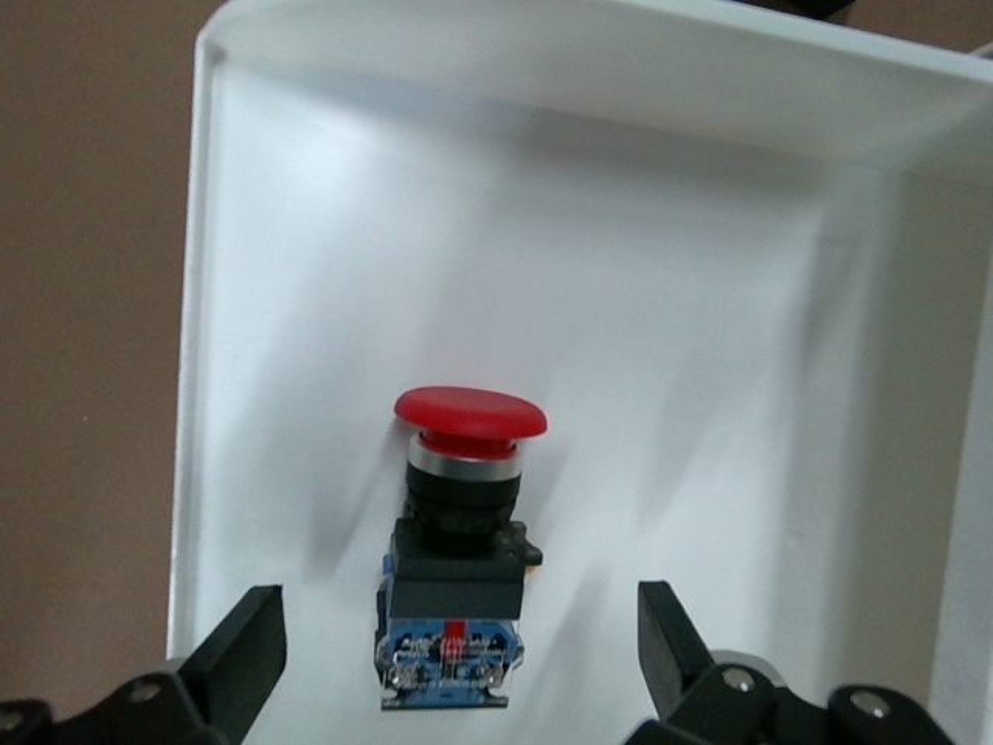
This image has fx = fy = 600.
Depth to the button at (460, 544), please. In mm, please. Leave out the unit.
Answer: 157
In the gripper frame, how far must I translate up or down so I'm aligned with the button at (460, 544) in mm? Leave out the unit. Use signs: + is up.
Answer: 16
